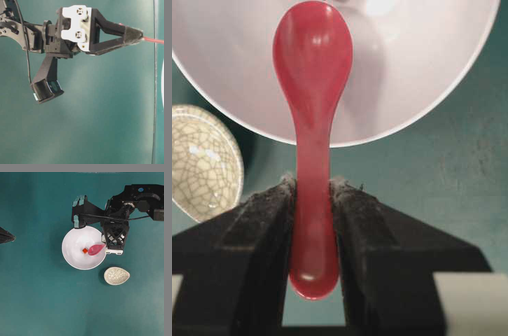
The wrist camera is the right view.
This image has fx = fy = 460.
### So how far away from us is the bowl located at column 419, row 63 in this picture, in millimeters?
224 mm

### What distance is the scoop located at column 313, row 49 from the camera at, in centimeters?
17.0 cm

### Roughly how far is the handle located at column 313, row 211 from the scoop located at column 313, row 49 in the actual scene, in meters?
0.061 m

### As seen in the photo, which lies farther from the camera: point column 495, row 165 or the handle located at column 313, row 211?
point column 495, row 165

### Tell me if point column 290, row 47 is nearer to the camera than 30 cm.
yes

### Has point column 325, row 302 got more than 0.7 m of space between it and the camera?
no

